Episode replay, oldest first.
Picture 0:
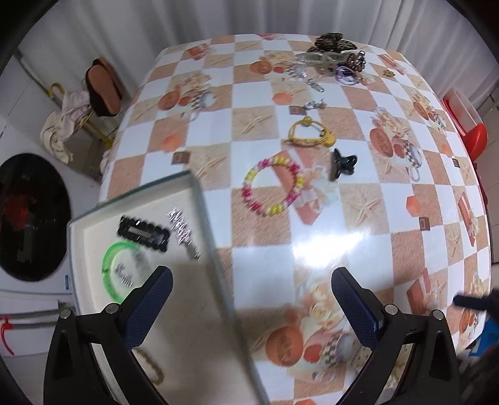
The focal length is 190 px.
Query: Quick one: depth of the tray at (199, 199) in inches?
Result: Roughly 7.8 in.
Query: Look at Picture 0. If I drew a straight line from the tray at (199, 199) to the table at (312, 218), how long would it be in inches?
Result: The distance is about 4.8 in.
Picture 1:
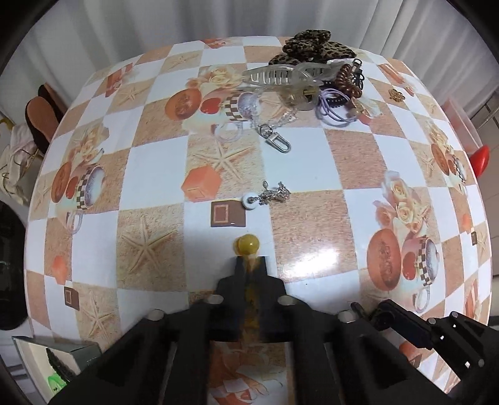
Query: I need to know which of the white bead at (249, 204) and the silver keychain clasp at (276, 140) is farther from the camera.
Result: Farther: the silver keychain clasp
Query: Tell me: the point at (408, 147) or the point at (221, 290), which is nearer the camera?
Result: The point at (221, 290), it seems.
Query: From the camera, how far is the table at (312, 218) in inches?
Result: I'd estimate 5.4 in.
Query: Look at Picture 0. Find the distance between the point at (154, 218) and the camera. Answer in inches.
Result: 8.1 in or so.
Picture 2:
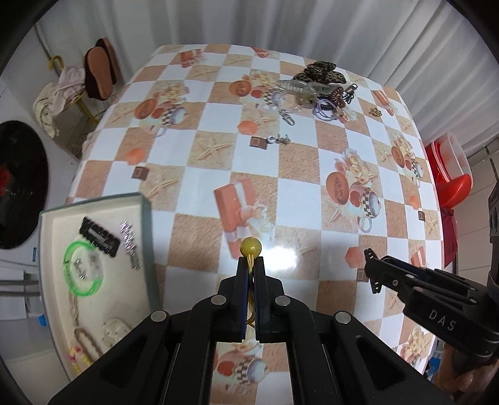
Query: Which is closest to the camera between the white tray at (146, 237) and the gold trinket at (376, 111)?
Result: The white tray.
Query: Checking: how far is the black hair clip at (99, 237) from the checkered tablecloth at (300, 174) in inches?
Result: Roughly 11.3 in.
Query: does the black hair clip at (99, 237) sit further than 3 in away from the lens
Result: Yes.
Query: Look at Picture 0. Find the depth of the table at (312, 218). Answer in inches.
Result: About 7.9 in from the camera.
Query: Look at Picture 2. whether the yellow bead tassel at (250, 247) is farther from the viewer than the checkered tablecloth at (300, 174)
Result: No.
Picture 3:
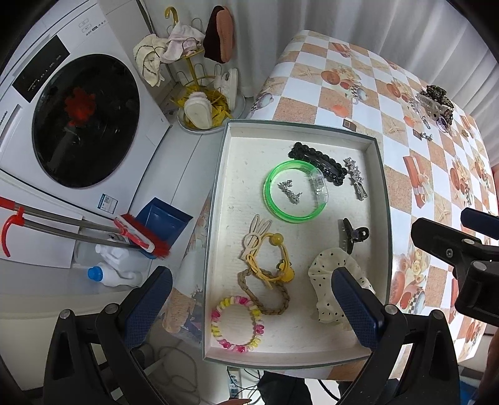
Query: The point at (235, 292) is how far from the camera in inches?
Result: Around 8.1 in.
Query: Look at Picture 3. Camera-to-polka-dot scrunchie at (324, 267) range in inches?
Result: 8.0 in, roughly.
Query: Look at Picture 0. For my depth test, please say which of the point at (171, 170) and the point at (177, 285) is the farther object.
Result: Probably the point at (171, 170).
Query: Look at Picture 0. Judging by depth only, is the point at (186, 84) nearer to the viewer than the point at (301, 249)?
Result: No.
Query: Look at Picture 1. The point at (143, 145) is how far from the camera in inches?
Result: 6.1 in.
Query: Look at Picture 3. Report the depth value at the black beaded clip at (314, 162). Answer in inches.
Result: I'd estimate 9.1 in.
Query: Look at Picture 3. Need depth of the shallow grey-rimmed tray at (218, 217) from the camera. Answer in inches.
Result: Its depth is about 8.8 in.
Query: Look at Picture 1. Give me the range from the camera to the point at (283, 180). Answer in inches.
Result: Its depth is about 5.7 in.
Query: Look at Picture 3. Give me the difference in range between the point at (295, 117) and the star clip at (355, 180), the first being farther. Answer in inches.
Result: Roughly 1.4 in farther from the camera.
